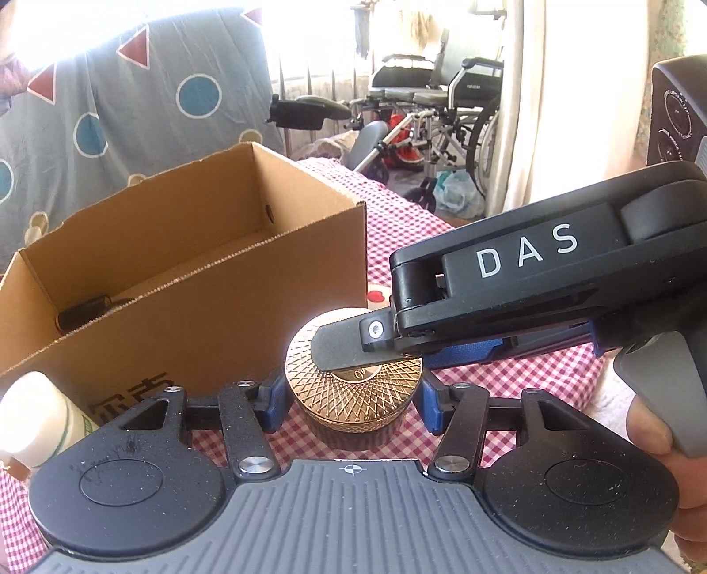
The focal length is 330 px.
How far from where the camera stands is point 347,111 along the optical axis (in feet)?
3.57

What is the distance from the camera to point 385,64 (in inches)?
48.19

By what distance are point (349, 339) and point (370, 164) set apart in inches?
37.25

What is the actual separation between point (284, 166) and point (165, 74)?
1284 millimetres

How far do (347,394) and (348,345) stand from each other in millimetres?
18

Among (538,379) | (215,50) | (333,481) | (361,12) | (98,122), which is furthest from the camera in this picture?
(361,12)

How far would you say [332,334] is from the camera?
0.11 m

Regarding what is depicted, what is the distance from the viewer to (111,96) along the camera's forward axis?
889 millimetres

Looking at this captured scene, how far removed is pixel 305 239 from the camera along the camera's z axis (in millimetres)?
177

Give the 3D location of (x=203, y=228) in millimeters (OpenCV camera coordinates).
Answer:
(-165, -68, 333)

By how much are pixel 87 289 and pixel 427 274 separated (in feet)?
1.22

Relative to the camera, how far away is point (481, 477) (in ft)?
0.19

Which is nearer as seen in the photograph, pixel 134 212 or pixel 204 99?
pixel 134 212

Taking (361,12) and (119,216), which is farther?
(361,12)

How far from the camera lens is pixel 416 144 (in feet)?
3.33

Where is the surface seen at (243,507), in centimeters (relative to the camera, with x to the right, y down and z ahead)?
(-2.0, 3.9, 4.8)

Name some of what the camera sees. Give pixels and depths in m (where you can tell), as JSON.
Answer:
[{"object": "open cardboard box", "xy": [199, 309], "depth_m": 0.160}, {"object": "white bottle", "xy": [36, 420]}, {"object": "round gold tin", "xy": [354, 389], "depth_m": 0.113}]

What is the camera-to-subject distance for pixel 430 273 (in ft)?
0.22
